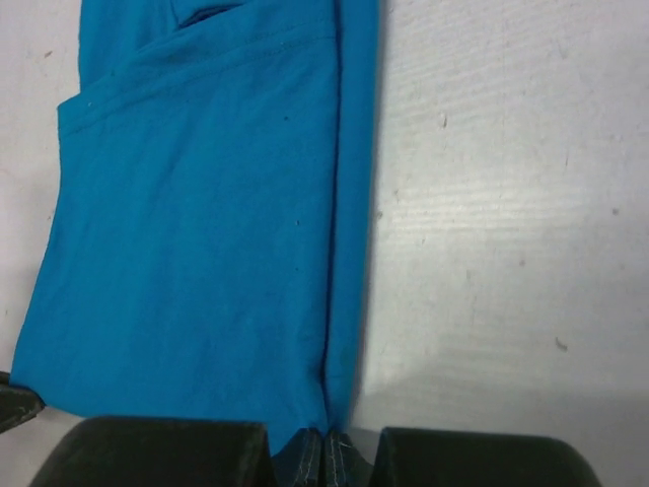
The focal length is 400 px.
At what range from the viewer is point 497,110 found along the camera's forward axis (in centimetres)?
11.9

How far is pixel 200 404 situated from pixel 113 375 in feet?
0.212

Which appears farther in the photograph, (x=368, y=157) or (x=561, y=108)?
(x=368, y=157)

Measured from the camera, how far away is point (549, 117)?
0.111m

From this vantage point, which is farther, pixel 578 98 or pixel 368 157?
pixel 368 157

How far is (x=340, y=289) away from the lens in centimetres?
14.4

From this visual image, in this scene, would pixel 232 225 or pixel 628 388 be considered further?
pixel 232 225

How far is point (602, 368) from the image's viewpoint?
105mm

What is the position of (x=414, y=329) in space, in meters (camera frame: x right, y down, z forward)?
(0.031, 0.029, 0.133)

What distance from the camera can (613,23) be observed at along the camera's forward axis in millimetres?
103

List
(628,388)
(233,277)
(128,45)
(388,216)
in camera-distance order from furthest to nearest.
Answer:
(128,45)
(233,277)
(388,216)
(628,388)

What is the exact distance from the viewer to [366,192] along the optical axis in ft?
0.465

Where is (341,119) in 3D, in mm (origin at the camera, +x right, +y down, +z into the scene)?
(7, -46, 148)

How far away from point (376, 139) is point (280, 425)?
0.361 feet

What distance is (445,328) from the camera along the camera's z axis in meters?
0.127

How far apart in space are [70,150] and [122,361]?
0.134 meters

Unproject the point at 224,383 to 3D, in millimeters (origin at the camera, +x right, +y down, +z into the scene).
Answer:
(-41, 59, 166)

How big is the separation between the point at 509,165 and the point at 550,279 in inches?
1.36

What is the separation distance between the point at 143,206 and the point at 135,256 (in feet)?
0.085

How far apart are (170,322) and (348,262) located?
0.096m

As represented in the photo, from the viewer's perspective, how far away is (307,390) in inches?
5.55

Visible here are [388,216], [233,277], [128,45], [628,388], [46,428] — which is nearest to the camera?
[628,388]

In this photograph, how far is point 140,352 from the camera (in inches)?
7.78
